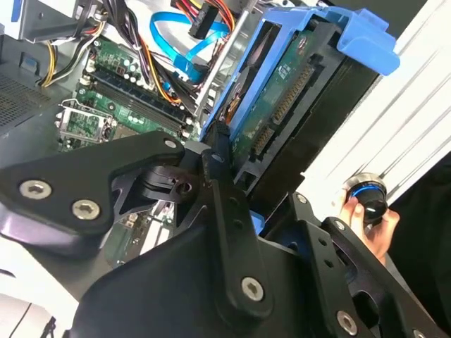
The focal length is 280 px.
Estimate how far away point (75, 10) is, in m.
0.21
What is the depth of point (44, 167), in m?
0.07
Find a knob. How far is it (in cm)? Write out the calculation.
Location: (367, 186)
Endpoints: (364, 173), (368, 224)
Span in pixels = √((368 - 364)² + (224 - 173)²) = 51 px
True span ≈ 8.5 cm
Distance from the camera = focal length · true span / span in pixels = 280 · 8.5 / 51 = 46.7 cm
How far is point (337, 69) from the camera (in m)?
0.10
